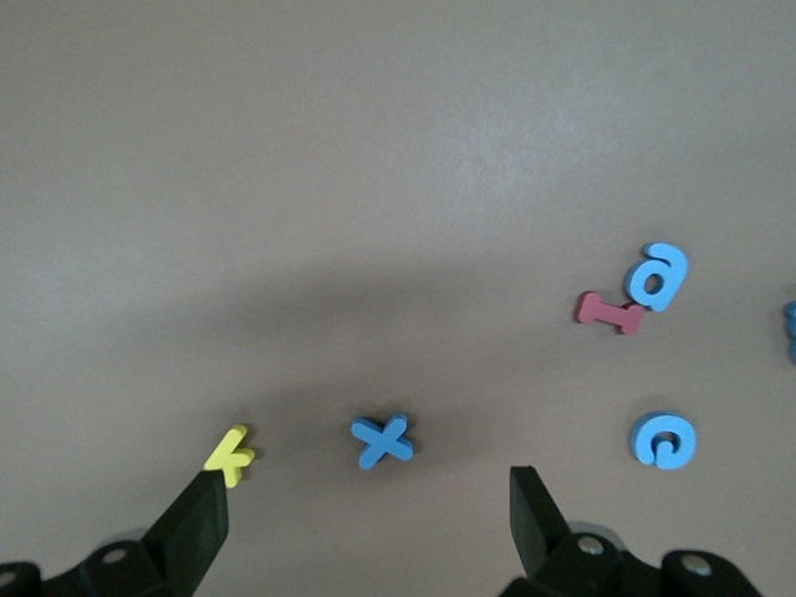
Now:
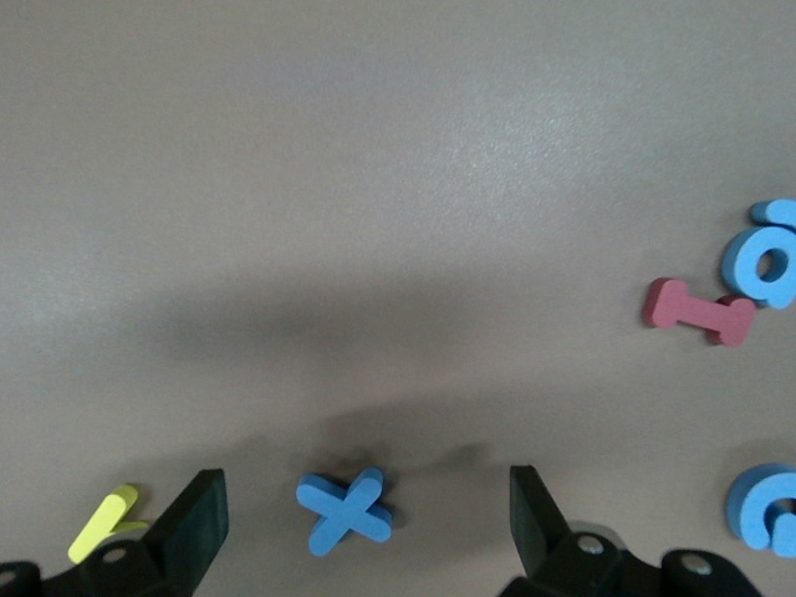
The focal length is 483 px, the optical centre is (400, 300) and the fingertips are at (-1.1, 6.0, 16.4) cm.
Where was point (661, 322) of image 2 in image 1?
[584, 320]
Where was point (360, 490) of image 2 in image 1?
[392, 426]
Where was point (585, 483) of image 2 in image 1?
[538, 424]
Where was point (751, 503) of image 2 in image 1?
[643, 435]
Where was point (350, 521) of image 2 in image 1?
[386, 447]
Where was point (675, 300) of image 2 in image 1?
[593, 306]
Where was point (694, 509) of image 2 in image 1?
[608, 440]
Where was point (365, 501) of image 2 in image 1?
[395, 433]
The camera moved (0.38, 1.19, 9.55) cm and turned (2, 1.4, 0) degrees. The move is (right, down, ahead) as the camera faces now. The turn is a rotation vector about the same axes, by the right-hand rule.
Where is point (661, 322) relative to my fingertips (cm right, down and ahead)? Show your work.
Same point in image 1: (584, 320)
Lens distortion: small
With the camera's turn undone = (584, 320) rotated by (-2, -1.4, 0) degrees = (571, 337)
Shift in x = 571 - 661 = -90 px
Pixels from centre = 571 - 400 = 171 px
Depth = (focal length × move right - pixels from centre × move ahead) / shift = (483 × 0.38 - 171 × 9.55) / (-90) = (183.54 - 1633.05) / (-90) = -1449.51 / (-90) = 16.1 cm
Right of the camera = (x - centre x) × depth / focal length = (661 - 400) × 16.1 / 483 = 8.7 cm
Down from the camera = (y - centre y) × depth / focal length = (322 - 300) × 16.1 / 483 = 0.7 cm
From the fingertips = (right, down, depth) - fingertips = (8.7, 0.7, 16.1) - (-1.1, 6.0, 16.4) = (9.8, -5.3, -0.3) cm
Between the fingers? no
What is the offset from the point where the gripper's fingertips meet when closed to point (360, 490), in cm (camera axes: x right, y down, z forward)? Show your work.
Same point in image 1: (392, 426)
Lens distortion: small
With the camera's turn undone = (392, 426) rotated by (-2, -1.4, 0) degrees = (380, 444)
Shift in y = 444 - 490 = -46 px
Pixels from centre = 444 - 300 = 144 px
Depth = (focal length × move down - pixels from centre × move ahead) / shift = (483 × 1.19 - 144 × 9.55) / (-46) = (574.77 - 1375.2) / (-46) = -800.43 / (-46) = 17.4 cm
Right of the camera = (x - centre x) × depth / focal length = (360 - 400) × 17.4 / 483 = -1.4 cm
Down from the camera = (y - centre y) × depth / focal length = (490 - 300) × 17.4 / 483 = 6.8 cm
From the fingertips = (right, down, depth) - fingertips = (-1.4, 6.8, 17.4) - (-1.1, 6.0, 16.4) = (-0.3, 0.8, 1.0) cm
Between the fingers? maybe
